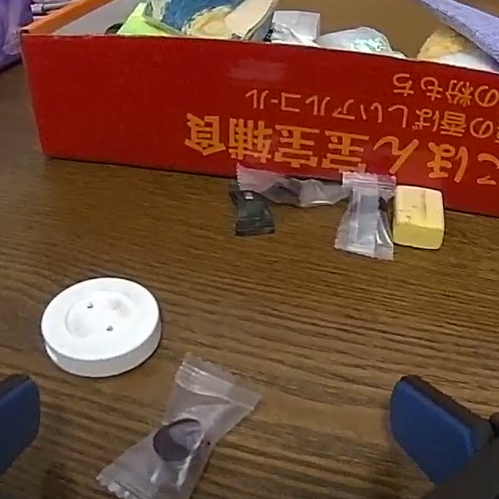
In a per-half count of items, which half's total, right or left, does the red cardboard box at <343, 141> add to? right
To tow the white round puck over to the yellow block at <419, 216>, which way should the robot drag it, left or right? right
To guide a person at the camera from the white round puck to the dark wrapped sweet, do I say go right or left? right
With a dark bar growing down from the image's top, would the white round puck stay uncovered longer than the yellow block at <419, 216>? yes
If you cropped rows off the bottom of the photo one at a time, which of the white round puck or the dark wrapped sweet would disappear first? the white round puck
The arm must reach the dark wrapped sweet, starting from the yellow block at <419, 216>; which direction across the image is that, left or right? left
